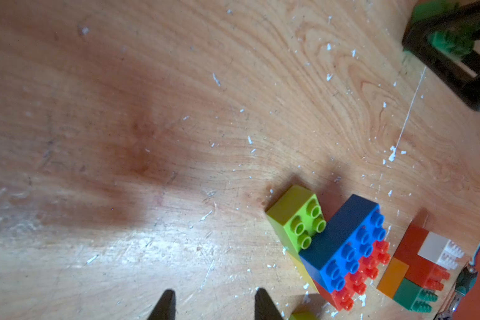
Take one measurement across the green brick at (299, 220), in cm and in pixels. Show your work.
True size ≈ 3.5 cm
Edge pixels: (279, 199), (313, 235)
Apparent size = √((313 - 279)² + (235 - 199)²) = 50 px
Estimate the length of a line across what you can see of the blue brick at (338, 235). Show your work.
True size ≈ 3.4 cm
Edge pixels: (326, 224), (361, 256)
Apparent size = √((361 - 326)² + (256 - 224)²) = 47 px
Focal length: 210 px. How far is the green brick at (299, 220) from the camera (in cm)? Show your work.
Depth = focal length · true size / apparent size = 210 · 3.5 / 50 = 14.7 cm
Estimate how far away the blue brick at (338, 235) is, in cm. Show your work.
Depth = focal length · true size / apparent size = 210 · 3.4 / 47 = 15.2 cm
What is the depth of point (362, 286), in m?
0.17
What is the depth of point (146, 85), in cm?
10.0
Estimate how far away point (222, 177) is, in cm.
13.3
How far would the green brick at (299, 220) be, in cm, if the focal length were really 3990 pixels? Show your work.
Depth = focal length · true size / apparent size = 3990 · 3.5 / 50 = 279.3 cm
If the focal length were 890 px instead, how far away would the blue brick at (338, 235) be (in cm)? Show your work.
Depth = focal length · true size / apparent size = 890 · 3.4 / 47 = 64.4 cm
